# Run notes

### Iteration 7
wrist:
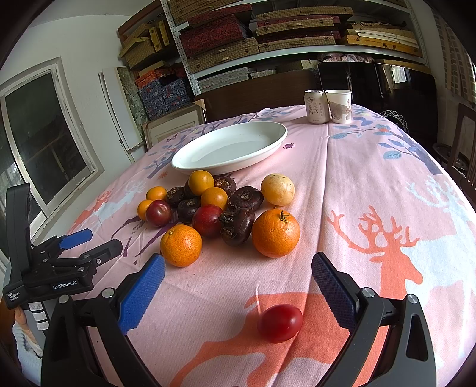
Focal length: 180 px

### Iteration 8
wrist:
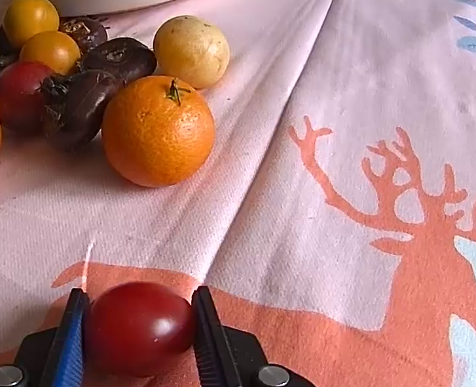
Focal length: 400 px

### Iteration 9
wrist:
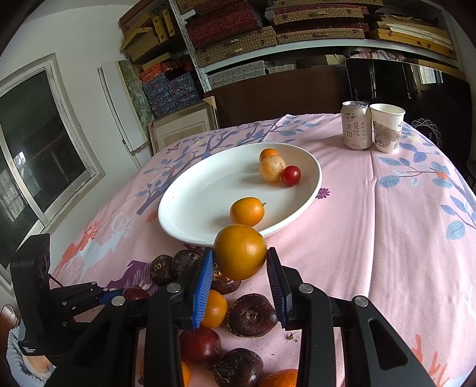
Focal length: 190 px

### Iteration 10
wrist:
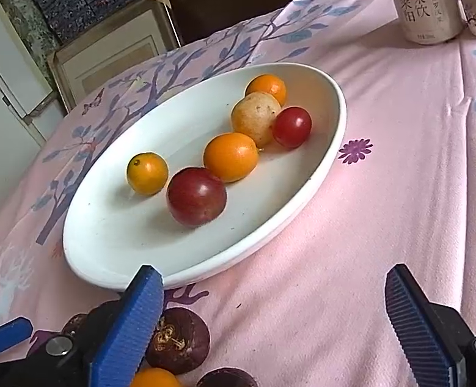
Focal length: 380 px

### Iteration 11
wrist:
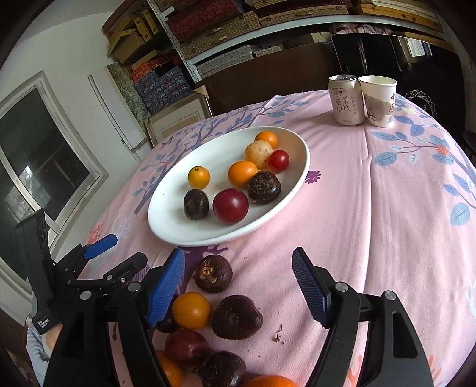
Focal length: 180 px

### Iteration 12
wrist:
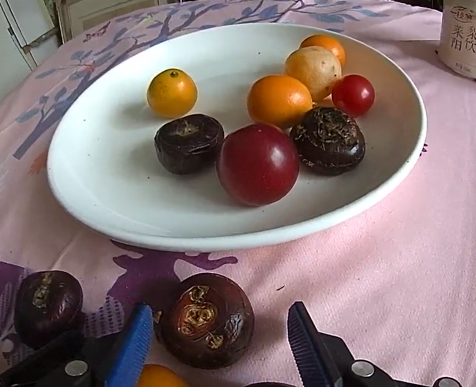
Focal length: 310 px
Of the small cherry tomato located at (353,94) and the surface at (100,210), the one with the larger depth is the small cherry tomato located at (353,94).
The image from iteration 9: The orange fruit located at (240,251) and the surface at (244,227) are 1.7 cm apart.
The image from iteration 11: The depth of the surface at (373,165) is 19.1 cm.
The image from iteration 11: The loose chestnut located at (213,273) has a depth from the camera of 16.8 cm.
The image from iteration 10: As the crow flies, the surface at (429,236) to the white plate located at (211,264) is 11.8 cm.
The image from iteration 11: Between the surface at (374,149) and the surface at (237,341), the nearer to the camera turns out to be the surface at (237,341).
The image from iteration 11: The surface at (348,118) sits 26.2 cm from the camera.
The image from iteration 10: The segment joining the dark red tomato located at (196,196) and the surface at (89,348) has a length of 17.3 cm.
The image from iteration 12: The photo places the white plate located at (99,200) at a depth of 16.6 cm.
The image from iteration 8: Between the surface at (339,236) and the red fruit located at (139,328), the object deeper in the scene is the surface at (339,236).
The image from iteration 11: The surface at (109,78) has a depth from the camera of 96.3 cm.
